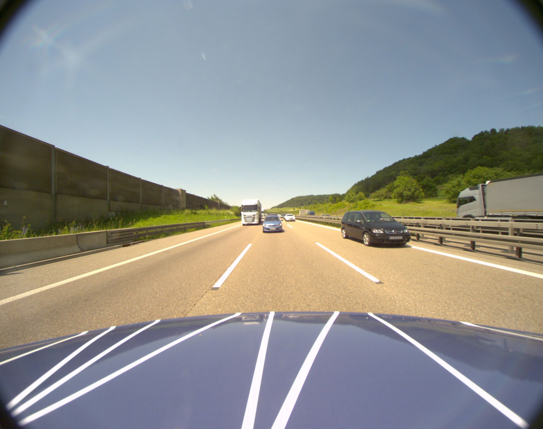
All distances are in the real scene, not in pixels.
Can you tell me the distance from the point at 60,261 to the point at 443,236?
50.3ft

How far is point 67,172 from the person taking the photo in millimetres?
12103

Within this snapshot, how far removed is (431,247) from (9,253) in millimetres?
15805

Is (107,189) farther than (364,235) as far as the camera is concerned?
Yes

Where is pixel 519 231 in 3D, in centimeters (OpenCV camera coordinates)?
(731, 44, 563)

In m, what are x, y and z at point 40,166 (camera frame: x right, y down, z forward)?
(-12.72, -2.74, 10.46)

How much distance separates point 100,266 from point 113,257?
150cm

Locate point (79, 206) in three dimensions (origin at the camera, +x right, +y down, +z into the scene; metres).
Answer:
(-13.21, -0.73, 13.03)

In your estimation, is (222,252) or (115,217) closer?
(222,252)

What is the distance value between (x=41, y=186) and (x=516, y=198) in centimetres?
3174

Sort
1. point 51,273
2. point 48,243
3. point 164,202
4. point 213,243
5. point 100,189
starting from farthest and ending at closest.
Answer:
point 164,202, point 100,189, point 213,243, point 48,243, point 51,273

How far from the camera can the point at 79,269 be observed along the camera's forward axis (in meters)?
6.36

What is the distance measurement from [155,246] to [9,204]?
645 centimetres

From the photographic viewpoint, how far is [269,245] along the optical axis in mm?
10343

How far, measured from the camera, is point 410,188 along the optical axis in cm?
7086

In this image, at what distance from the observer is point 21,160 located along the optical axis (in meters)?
9.48

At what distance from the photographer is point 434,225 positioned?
340 inches

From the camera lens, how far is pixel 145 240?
40.8ft

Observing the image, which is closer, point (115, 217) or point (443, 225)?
point (443, 225)

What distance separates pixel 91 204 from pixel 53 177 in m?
3.27

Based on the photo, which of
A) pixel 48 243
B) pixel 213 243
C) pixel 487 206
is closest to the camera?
pixel 48 243

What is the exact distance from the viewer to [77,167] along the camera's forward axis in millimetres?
12918

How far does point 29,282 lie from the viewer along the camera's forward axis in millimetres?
5221
